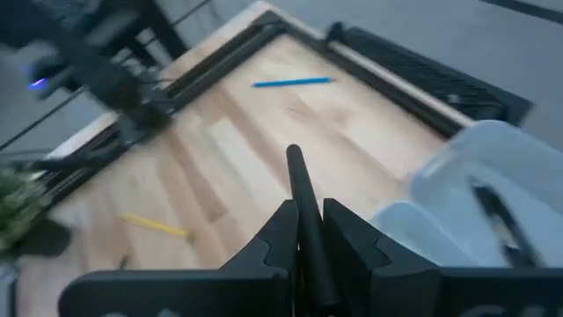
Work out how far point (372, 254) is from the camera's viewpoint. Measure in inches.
2.5
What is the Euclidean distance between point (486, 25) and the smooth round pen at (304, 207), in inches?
78.2
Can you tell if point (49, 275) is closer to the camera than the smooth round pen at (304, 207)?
no
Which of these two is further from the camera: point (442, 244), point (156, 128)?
point (156, 128)
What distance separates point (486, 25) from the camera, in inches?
61.6
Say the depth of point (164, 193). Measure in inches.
20.7
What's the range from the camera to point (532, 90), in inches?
51.1
